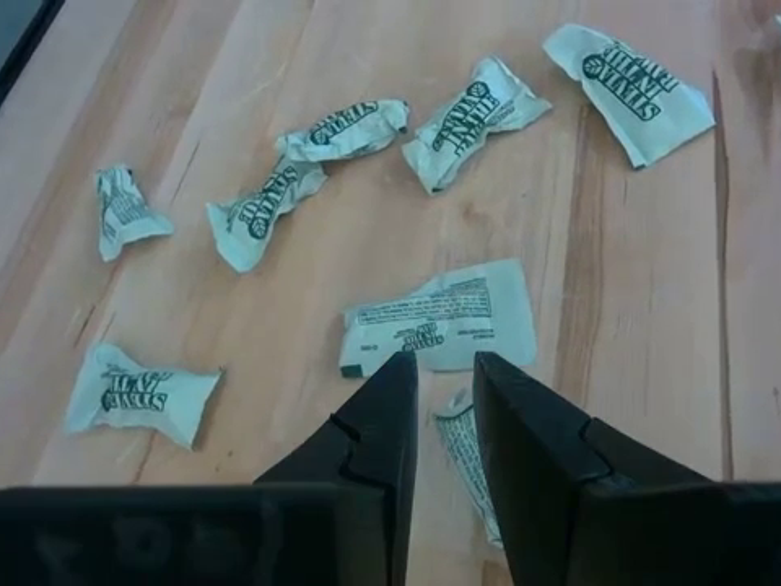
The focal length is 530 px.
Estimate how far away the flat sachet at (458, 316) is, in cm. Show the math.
Real size ≈ 5.9 cm
Edge pixels: (345, 326), (530, 311)
Apparent size = √((530 - 345)² + (326 - 311)²) = 186 px
Depth = focal length × real size / apparent size = 530 × 5.9 / 186 = 16.8 cm
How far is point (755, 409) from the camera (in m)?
0.14
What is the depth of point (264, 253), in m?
0.20
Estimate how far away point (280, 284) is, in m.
0.20
